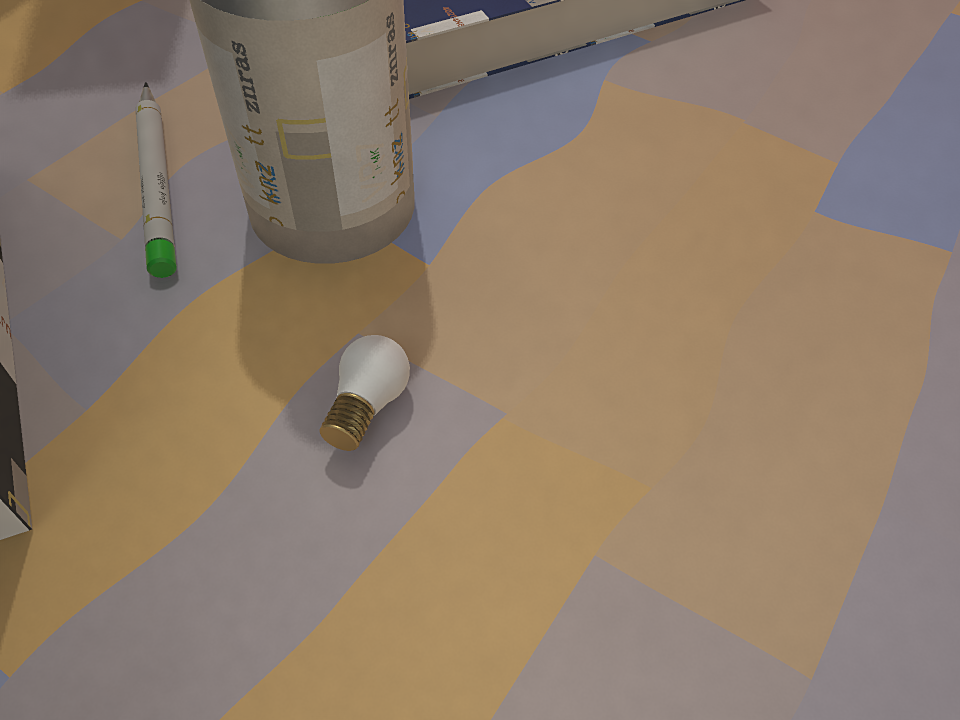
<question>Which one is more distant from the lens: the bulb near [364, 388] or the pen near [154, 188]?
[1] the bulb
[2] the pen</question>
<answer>2</answer>
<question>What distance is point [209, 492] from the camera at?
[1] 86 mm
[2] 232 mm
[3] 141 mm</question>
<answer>2</answer>
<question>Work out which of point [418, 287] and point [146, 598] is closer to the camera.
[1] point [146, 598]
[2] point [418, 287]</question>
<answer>1</answer>
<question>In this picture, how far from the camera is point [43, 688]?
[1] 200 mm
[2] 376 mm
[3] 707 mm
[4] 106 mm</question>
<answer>1</answer>
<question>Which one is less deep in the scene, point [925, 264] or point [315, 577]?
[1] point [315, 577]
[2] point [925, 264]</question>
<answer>1</answer>
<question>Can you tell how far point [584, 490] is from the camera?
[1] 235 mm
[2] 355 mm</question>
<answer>1</answer>
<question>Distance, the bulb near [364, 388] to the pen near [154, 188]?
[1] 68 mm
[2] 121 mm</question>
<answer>2</answer>
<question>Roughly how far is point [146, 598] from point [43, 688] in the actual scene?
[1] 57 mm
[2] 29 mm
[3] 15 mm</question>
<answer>2</answer>
